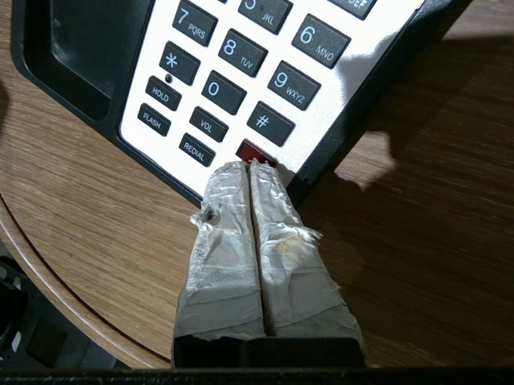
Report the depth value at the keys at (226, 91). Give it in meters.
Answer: ~0.114 m
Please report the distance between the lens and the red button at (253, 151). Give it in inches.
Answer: ~4.6 in
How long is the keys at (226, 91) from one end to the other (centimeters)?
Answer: ~1.4 cm
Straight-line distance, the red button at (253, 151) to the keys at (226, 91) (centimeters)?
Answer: ~2.2 cm
